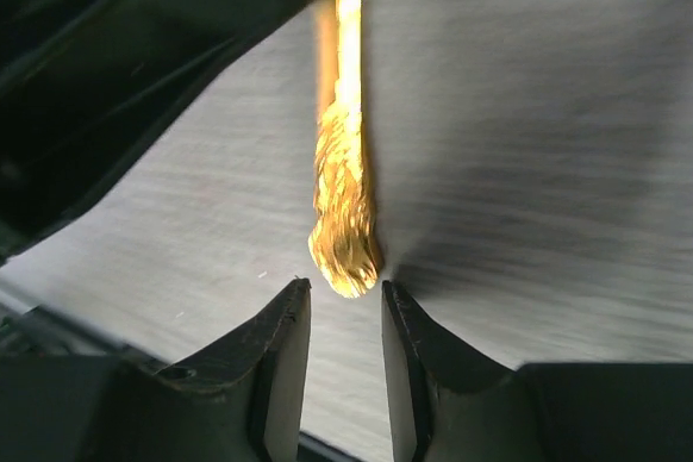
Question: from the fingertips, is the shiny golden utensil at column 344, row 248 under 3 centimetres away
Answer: Yep

